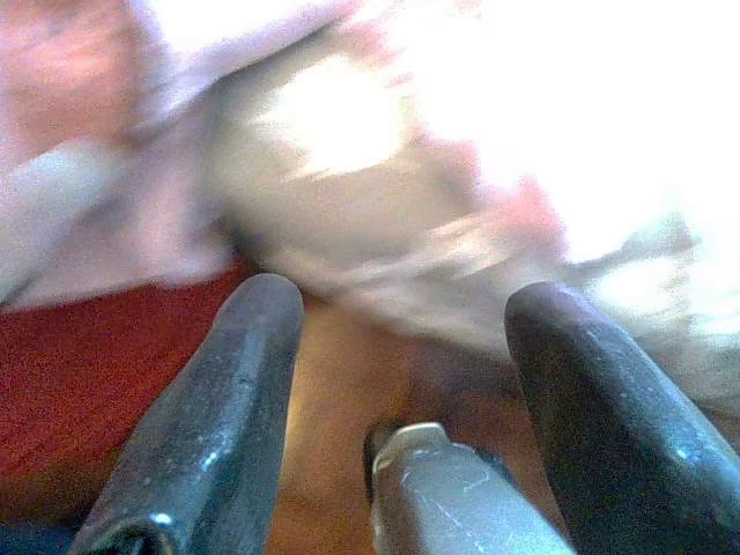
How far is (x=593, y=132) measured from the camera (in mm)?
206

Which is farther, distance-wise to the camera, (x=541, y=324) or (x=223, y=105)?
(x=223, y=105)

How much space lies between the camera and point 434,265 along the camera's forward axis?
0.272 m

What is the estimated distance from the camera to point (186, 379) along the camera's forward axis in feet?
0.210

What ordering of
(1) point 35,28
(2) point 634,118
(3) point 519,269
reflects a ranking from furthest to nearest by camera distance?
(3) point 519,269 > (2) point 634,118 > (1) point 35,28

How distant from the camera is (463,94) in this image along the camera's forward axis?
214 millimetres

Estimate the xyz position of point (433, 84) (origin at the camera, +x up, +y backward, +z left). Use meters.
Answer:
(0.089, -0.217, -0.030)

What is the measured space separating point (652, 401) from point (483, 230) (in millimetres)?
186

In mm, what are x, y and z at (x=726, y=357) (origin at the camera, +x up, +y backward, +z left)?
(-49, -275, -214)

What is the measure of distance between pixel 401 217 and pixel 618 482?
198 mm

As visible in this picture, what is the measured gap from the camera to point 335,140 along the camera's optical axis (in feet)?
0.774

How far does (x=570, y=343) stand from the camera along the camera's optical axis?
0.246ft

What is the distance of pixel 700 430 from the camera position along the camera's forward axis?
58 millimetres

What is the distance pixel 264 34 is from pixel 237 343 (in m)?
0.170

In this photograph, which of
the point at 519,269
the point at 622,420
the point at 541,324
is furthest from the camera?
the point at 519,269

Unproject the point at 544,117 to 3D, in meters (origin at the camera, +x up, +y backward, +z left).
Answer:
(0.071, -0.208, -0.079)

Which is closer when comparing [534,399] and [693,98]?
[534,399]

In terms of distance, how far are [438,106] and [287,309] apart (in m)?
0.164

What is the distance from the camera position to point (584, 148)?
0.680ft

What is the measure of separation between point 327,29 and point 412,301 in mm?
185

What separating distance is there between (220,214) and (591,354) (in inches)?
9.73

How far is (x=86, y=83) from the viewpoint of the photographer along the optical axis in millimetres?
181

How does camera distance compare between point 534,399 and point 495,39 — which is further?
point 495,39
